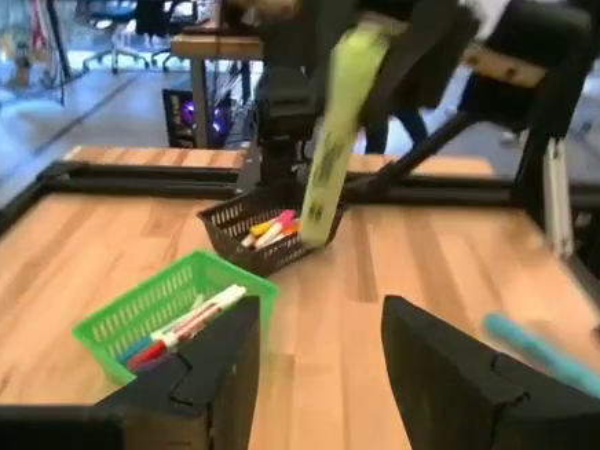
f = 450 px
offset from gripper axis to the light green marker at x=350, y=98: Right by 2 centimetres, up by 5 centimetres.
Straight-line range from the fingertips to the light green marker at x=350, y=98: 11 centimetres.
